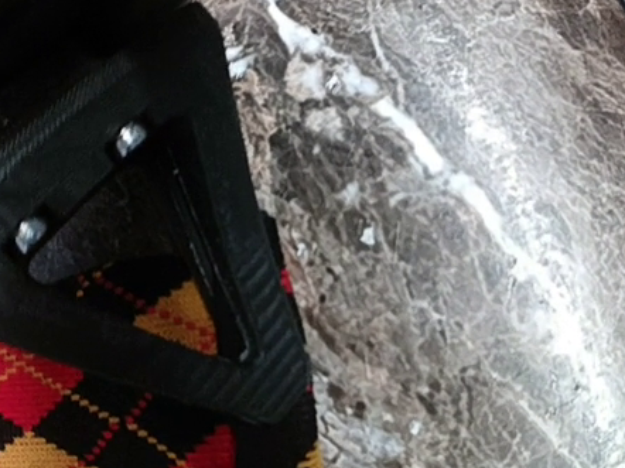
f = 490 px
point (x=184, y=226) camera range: 99 mm
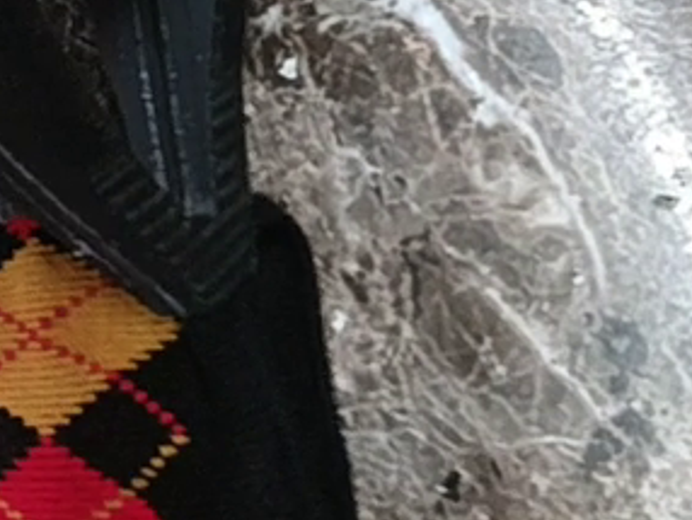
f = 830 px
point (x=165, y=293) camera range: 128 mm
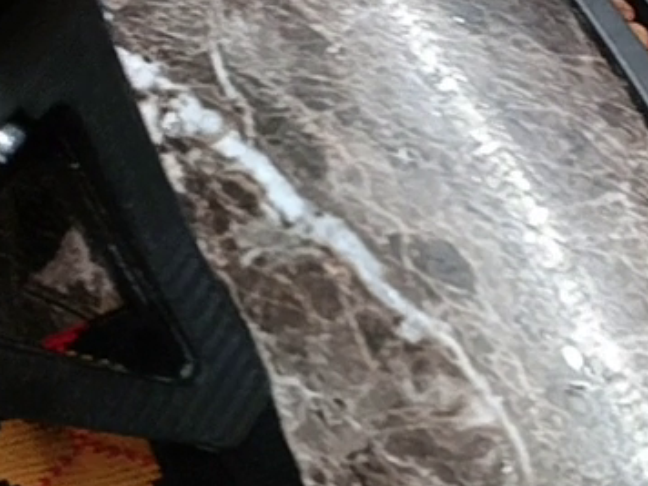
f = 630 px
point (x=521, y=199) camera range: 122 mm
